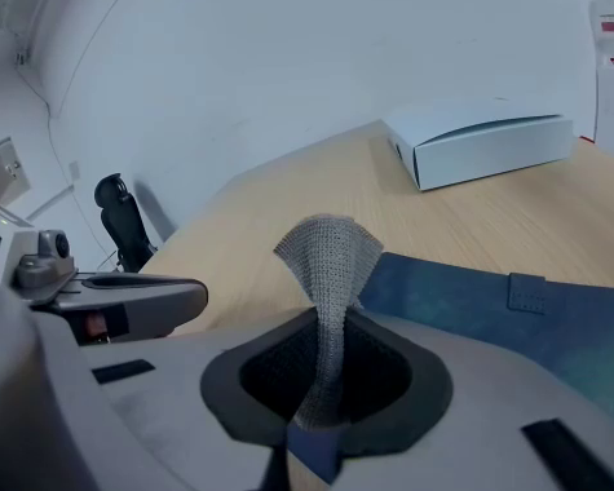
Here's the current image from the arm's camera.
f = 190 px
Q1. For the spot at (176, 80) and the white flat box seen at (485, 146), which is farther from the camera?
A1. spot at (176, 80)

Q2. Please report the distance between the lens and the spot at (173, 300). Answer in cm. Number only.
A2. 12.2

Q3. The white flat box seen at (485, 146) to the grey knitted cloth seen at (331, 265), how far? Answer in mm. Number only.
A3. 215

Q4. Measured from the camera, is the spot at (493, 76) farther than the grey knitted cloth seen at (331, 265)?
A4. yes

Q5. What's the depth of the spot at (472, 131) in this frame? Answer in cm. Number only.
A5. 13.9

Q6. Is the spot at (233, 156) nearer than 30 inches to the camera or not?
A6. no

